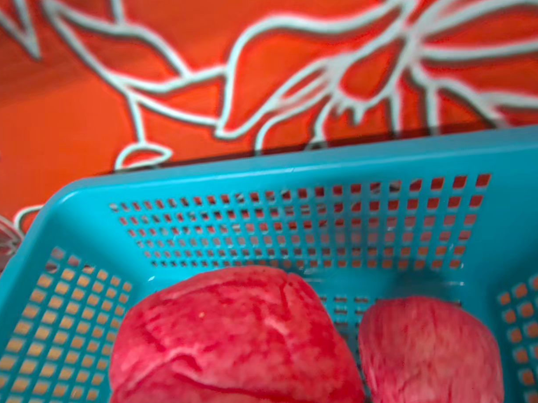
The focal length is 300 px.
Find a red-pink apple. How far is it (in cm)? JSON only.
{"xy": [236, 383], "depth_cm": 6.1}
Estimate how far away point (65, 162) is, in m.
0.259
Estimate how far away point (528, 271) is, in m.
0.171
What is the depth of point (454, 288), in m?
0.211
